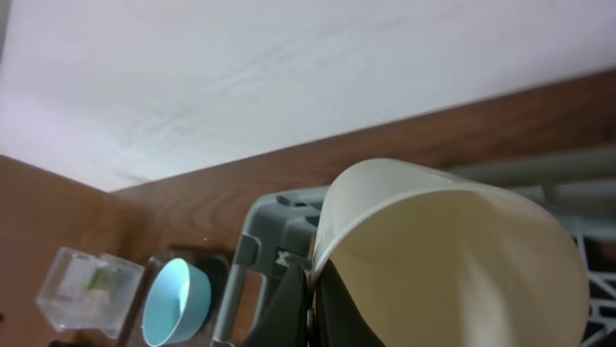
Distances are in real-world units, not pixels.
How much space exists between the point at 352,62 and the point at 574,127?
19.3 centimetres

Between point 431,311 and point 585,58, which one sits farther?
point 585,58

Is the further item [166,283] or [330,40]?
[166,283]

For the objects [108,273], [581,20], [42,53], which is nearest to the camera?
[581,20]

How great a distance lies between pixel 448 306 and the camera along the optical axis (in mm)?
129

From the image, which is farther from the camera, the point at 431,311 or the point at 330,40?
the point at 330,40

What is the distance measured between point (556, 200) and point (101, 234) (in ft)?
3.698

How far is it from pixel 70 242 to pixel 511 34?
1.312 metres

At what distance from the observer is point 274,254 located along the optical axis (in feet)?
1.070

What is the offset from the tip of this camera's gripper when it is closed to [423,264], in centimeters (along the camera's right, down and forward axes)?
(5.3, 0.6, 4.2)

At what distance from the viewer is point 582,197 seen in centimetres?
17.6

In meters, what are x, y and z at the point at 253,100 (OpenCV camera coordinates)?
(-0.067, -0.092, 0.404)

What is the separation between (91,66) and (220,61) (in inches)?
7.96

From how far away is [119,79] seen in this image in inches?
16.79

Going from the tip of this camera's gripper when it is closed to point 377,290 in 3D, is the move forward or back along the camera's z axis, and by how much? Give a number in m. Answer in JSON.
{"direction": "forward", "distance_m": 0.043}

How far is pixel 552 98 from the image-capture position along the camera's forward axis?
10.52 inches

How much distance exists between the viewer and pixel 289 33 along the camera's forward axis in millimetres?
292

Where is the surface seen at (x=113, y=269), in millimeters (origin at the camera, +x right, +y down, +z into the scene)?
(-384, 194, 619)

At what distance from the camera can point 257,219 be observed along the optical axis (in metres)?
0.316

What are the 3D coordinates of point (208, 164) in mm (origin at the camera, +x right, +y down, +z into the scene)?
(-200, -16, 647)

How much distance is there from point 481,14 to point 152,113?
460 millimetres

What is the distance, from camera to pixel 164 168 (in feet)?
2.407

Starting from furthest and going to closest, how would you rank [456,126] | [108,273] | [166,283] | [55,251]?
[55,251] → [108,273] → [166,283] → [456,126]

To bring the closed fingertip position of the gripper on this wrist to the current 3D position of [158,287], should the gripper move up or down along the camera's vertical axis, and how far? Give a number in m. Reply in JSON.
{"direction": "down", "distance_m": 0.149}

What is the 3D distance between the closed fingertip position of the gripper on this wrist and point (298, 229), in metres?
0.249

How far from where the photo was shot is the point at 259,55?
0.327 metres

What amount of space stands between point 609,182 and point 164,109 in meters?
0.498
